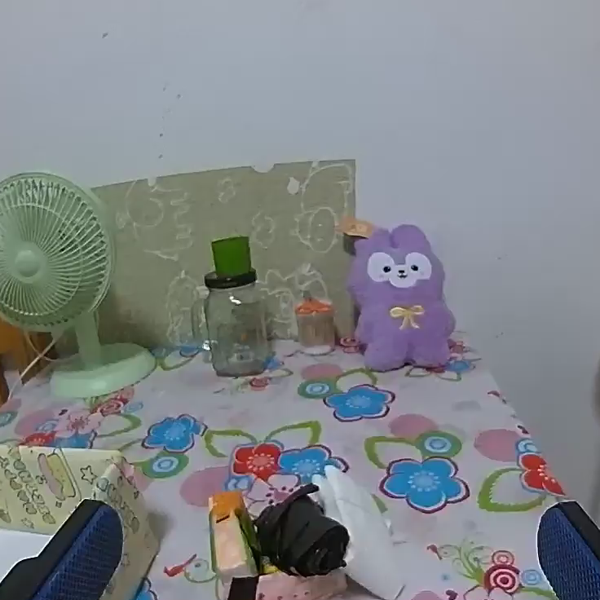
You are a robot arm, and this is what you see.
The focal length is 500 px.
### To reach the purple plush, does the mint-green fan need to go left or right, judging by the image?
right

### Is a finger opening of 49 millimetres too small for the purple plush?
yes

